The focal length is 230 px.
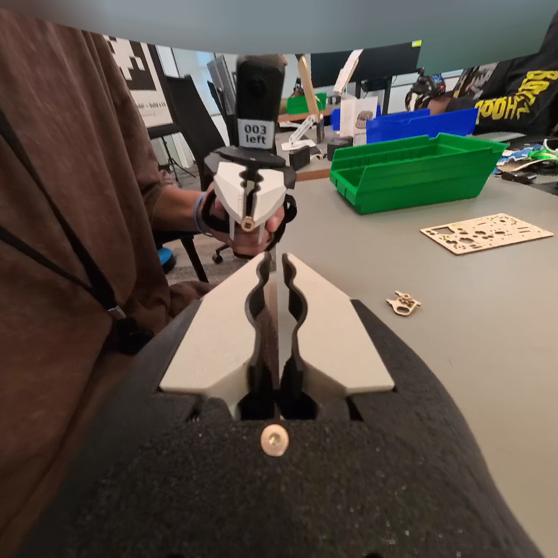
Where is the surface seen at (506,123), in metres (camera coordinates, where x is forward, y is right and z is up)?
(0.840, 0.817, 0.558)

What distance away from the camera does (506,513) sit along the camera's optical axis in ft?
0.141

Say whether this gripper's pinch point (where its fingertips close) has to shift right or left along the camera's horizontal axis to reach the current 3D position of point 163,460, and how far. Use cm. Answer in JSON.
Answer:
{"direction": "left", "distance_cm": 2.2}

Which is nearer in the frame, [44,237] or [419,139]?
[44,237]

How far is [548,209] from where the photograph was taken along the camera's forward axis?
0.443 meters

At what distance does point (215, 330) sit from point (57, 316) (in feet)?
0.571

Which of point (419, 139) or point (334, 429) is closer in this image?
point (334, 429)

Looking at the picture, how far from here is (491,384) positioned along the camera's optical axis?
0.213m

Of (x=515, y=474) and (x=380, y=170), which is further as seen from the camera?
(x=380, y=170)

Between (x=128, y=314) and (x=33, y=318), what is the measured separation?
103mm

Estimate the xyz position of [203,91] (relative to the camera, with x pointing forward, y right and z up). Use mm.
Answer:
(4267, -1369, 3424)

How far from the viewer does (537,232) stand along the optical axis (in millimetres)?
384

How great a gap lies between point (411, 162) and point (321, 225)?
20.2 centimetres

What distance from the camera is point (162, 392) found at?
0.063 meters

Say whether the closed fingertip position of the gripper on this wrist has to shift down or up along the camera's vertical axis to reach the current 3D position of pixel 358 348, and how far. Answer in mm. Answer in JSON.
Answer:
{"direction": "down", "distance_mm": 37}

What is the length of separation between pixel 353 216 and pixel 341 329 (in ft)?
1.619

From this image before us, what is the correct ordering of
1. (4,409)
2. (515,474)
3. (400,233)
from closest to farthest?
(4,409), (515,474), (400,233)

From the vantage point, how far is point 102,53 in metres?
0.274

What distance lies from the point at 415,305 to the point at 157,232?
1.351ft

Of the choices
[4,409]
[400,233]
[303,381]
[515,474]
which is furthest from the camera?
[400,233]

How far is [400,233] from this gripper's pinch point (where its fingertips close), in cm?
37.5

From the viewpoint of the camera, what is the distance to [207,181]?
3.980 ft

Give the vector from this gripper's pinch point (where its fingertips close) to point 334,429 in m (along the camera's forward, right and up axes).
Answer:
(-0.101, 0.013, -0.048)

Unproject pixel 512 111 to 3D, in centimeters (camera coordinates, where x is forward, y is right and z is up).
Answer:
(81.9, 81.7, 58.5)

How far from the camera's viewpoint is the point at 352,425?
0.170ft

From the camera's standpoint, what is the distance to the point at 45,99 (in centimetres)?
18.8

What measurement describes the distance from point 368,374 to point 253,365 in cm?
3.3
